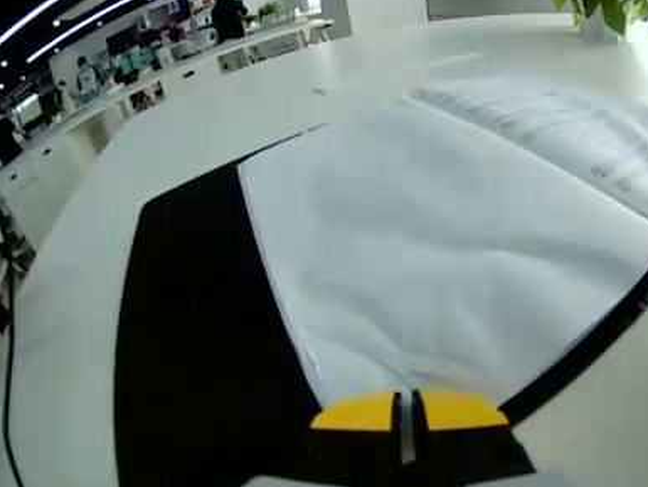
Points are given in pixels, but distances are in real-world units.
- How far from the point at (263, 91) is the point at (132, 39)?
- 544 centimeters
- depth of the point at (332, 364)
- 14 centimeters
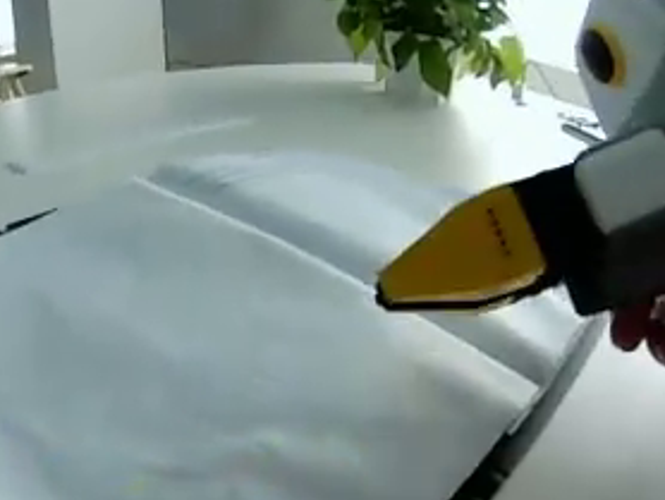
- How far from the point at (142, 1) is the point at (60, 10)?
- 52 centimeters
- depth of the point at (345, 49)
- 281 centimeters
